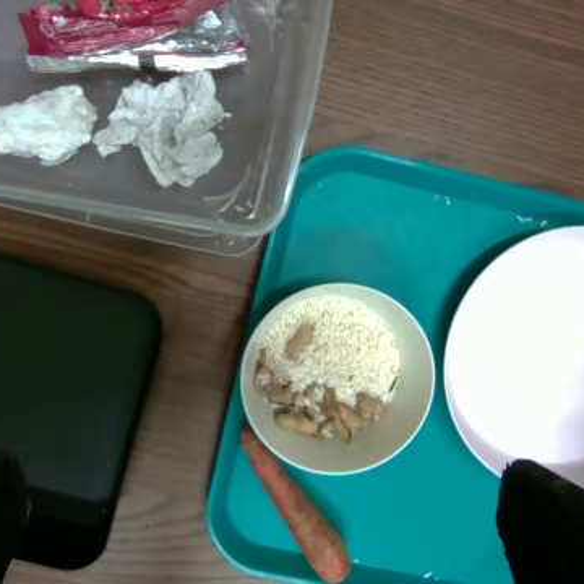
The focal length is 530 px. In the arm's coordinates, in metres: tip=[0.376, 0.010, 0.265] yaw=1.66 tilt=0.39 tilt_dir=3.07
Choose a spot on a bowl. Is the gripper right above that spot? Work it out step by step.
Bowl: at (325, 456)
Going straight down, the gripper lands at: (237, 315)
Gap right in the picture: about 0.057 m
Gap up in the picture: about -0.086 m
Picture right, in the arm's axes = (cos(yaw), sin(yaw)) = (cos(1.66), sin(1.66)) = (-0.089, 0.996)
Picture up, in the arm's axes = (-sin(yaw), cos(yaw)) = (-0.996, -0.089)
Move = gap right * picture right + gap up * picture up = 0.057 * (-0.089, 0.996) + (-0.086) * (-0.996, -0.089) = (0.081, 0.064) m
New position = tip + move = (0.376, 0.010) + (0.081, 0.064) = (0.457, 0.074) m
Distance to move = sqrt(0.081^2 + 0.064^2) = 0.103 m
Lined up (within 0.02 m)? 0.103 >= 0.02, so no
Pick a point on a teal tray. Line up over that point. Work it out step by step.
Teal tray: at (398, 226)
Going straight down, the gripper lands at: (237, 315)
Gap right in the picture: about 0.109 m
Gap up in the picture: about 0.064 m
Picture right, in the arm's axes = (cos(yaw), sin(yaw)) = (cos(1.66), sin(1.66)) = (-0.089, 0.996)
Picture up, in the arm's axes = (-sin(yaw), cos(yaw)) = (-0.996, -0.089)
Move = gap right * picture right + gap up * picture up = 0.109 * (-0.089, 0.996) + 0.064 * (-0.996, -0.089) = (-0.073, 0.103) m
New position = tip + move = (0.376, 0.010) + (-0.073, 0.103) = (0.303, 0.113) m
Distance to move = sqrt((-0.073)^2 + 0.103^2) = 0.126 m
Lined up before the move (within 0.02 m)? 0.126 >= 0.02, so no
